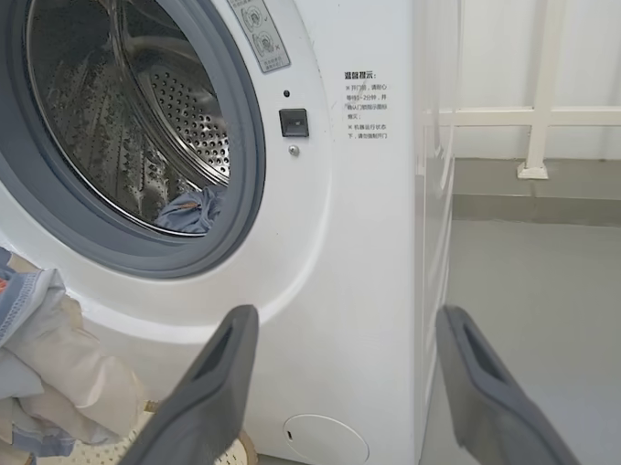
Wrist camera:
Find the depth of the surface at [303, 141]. The depth is 33.7 cm.
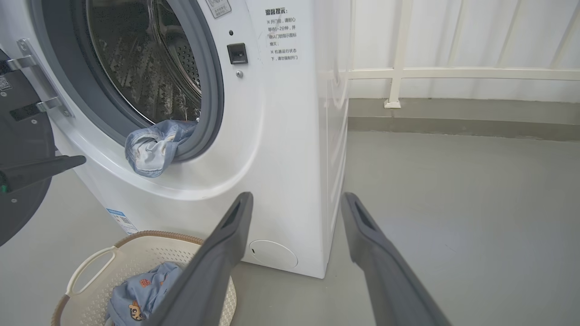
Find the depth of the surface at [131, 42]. The depth is 51.5 cm.
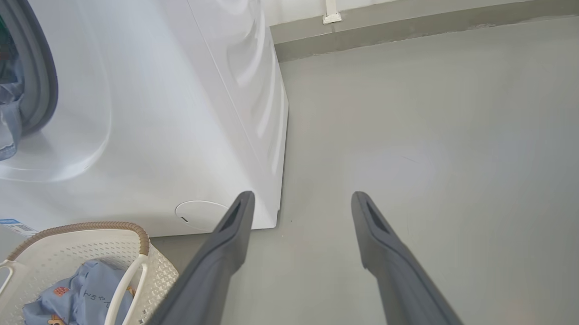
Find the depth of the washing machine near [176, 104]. The depth is 23.7 cm.
